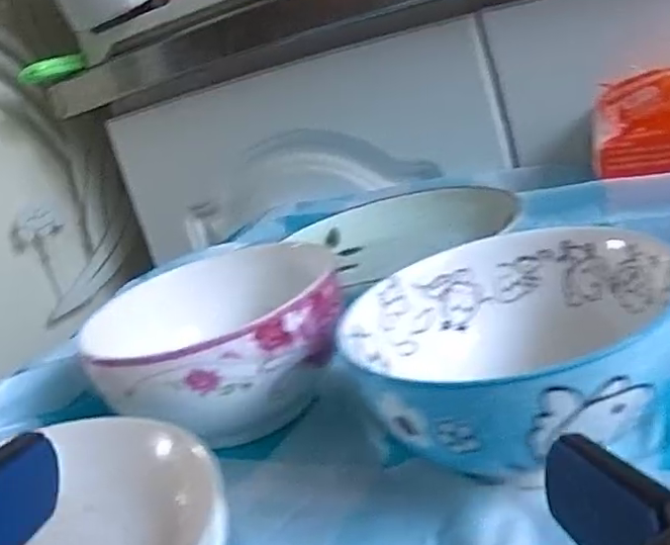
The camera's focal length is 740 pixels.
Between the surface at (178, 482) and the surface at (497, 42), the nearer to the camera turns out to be the surface at (178, 482).
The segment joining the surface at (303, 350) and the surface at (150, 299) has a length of 111 millimetres.
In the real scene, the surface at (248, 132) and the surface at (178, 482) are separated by 469 millimetres, point to point.
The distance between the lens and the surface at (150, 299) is 377 millimetres.
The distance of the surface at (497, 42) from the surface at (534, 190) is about 116 millimetres.
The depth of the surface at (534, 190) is 530 millimetres.
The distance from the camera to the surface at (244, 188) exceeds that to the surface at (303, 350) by 384 millimetres.
